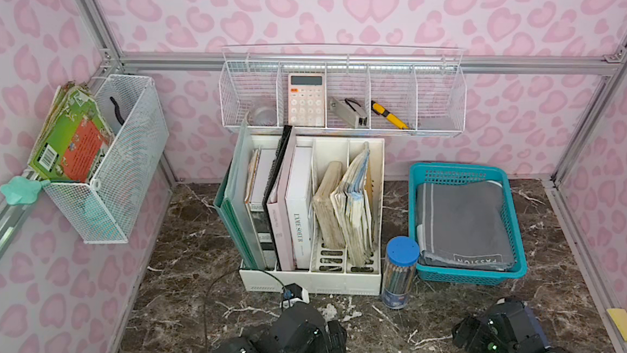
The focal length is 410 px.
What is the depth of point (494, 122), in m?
1.122
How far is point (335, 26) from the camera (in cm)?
92.9
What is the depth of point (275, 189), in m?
0.788
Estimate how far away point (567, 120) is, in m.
1.117
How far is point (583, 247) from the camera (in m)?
1.105
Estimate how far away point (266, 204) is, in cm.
76.7
